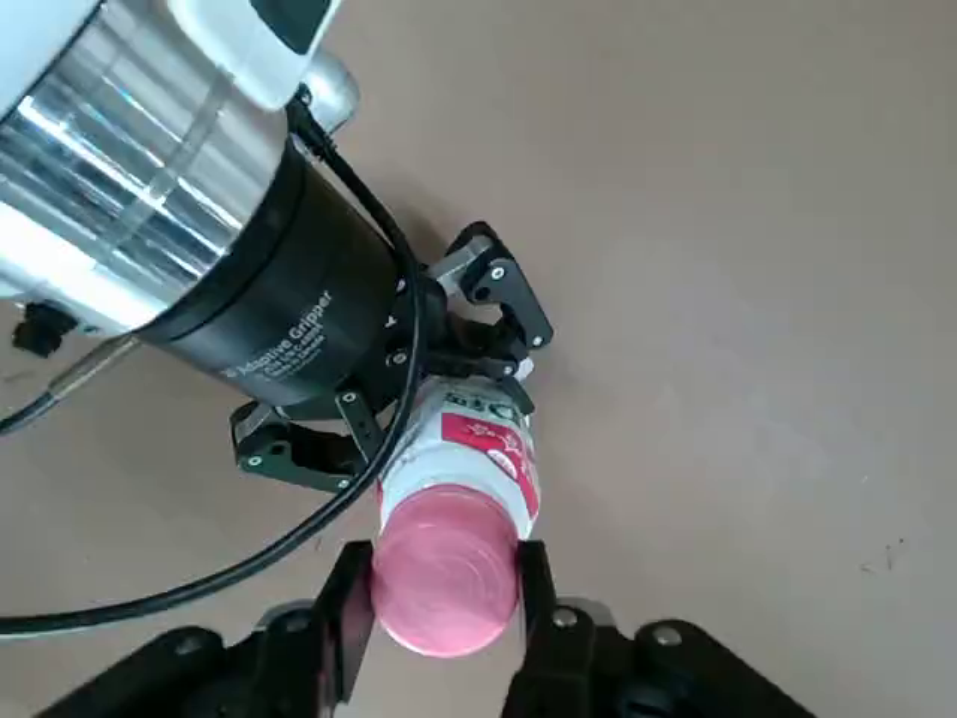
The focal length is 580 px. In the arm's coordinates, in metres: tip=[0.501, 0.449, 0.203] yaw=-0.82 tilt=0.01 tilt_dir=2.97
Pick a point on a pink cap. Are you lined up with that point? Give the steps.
Pink cap: at (443, 579)
Going straight down, the gripper lands at: (448, 564)
Error right in the picture ≈ -0.001 m
Error up in the picture ≈ 0.002 m
Picture right, in the arm's axes = (cos(yaw), sin(yaw)) = (cos(-0.82), sin(-0.82)) = (0.682, -0.731)
Picture up, in the arm's axes = (-sin(yaw), cos(yaw)) = (0.731, 0.682)
Move = error right × picture right + error up × picture up = -0.001 × (0.682, -0.731) + 0.002 × (0.731, 0.682) = (0.001, 0.002) m
New position = tip + move = (0.501, 0.449) + (0.001, 0.002) = (0.502, 0.451) m
Distance to move = √(0.001² + 0.002²) = 0.002 m
Lined up (within 0.02 m)? 0.002 < 0.02, so yes
